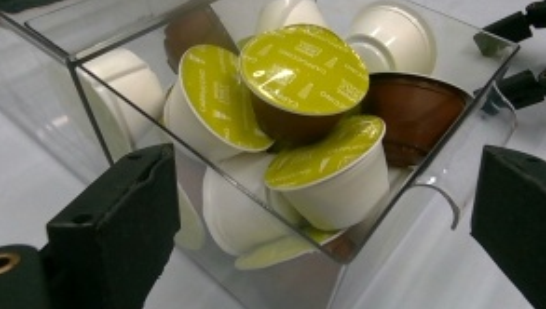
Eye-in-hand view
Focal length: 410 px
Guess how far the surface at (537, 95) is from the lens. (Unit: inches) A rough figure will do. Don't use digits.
Twelve inches.
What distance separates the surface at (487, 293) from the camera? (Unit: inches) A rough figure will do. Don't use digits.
Ten inches.
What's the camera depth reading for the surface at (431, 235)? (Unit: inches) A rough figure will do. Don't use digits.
Eleven inches.
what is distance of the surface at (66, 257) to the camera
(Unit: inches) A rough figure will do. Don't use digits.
Three inches.
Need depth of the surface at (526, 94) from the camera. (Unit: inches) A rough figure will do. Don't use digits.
Twelve inches.
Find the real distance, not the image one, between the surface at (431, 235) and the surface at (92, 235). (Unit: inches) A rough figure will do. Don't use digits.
Ten inches.
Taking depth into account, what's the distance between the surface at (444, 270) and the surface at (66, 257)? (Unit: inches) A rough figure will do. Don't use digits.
Ten inches.
